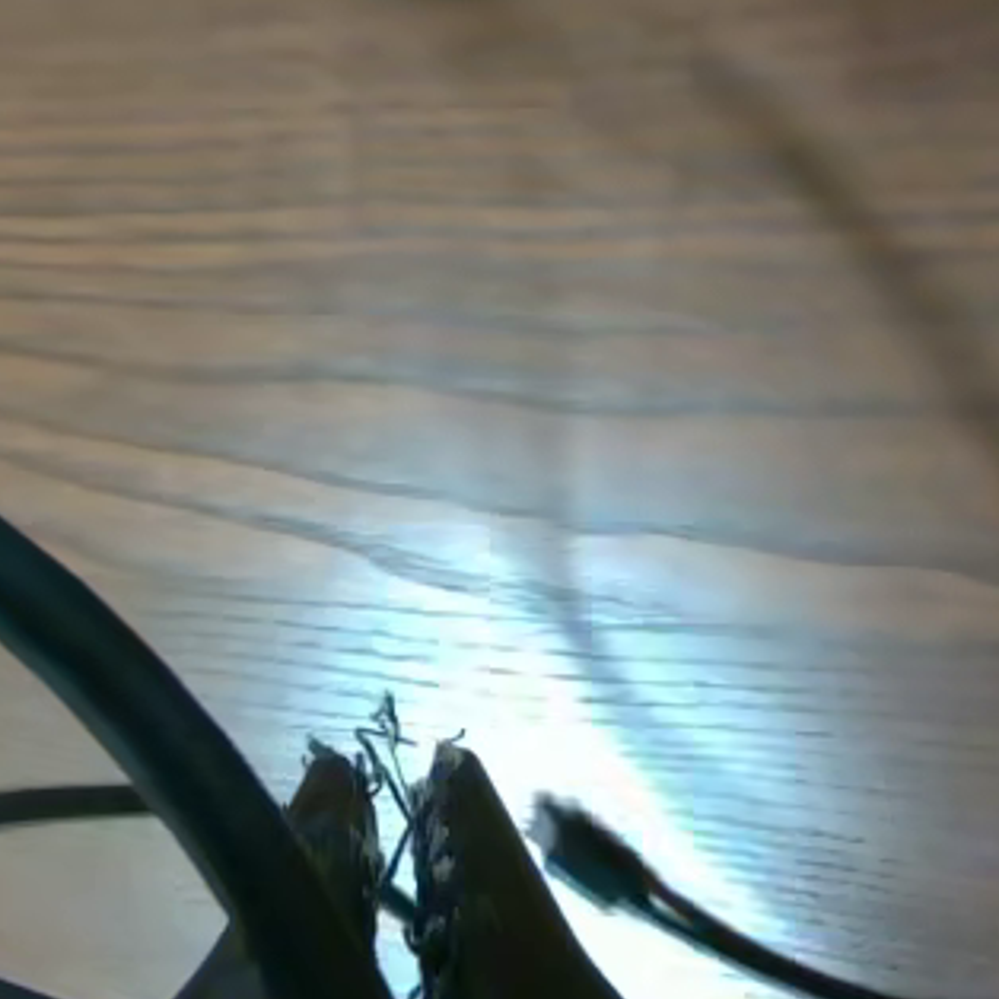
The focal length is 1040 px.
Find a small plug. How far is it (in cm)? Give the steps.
Pixel: (590, 854)
Opposite edges: (535, 818), (646, 898)
Span in pixels = √((646 − 535)² + (898 − 818)²) = 137 px
True span ≈ 3.1 cm
Distance = focal length × true span / span in pixels = 1040 × 3.1 / 137 = 23.5 cm
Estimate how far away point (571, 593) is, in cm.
22.7
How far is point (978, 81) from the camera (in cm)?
17.7
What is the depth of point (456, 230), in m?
0.215
